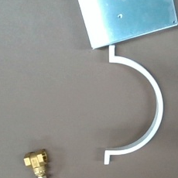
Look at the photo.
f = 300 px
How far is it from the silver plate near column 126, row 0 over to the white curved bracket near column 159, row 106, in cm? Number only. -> 17
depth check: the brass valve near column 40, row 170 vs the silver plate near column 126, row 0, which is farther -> brass valve
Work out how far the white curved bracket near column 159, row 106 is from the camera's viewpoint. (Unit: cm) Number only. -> 48
